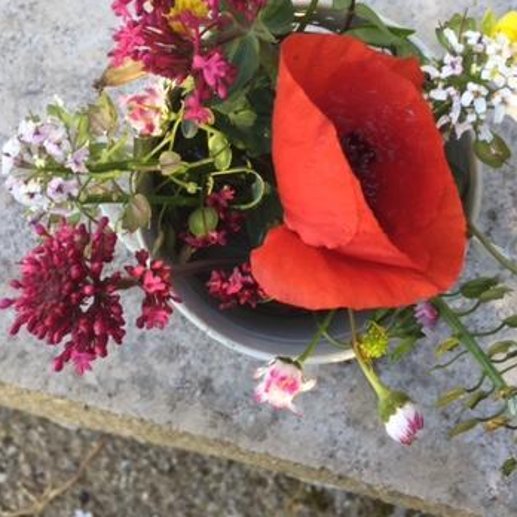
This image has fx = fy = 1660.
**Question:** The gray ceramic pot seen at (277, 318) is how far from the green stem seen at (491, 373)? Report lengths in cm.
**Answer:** 7.1 cm or so.

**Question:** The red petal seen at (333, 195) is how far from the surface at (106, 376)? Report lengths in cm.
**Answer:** 22.5 cm or so.

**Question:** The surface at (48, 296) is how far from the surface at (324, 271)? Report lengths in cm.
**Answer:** 7.3 cm or so.

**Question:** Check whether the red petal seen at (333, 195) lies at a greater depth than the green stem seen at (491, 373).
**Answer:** No

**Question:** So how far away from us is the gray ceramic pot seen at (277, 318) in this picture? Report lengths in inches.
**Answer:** About 19.1 in.

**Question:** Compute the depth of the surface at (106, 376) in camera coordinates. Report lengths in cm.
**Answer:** Around 56.4 cm.

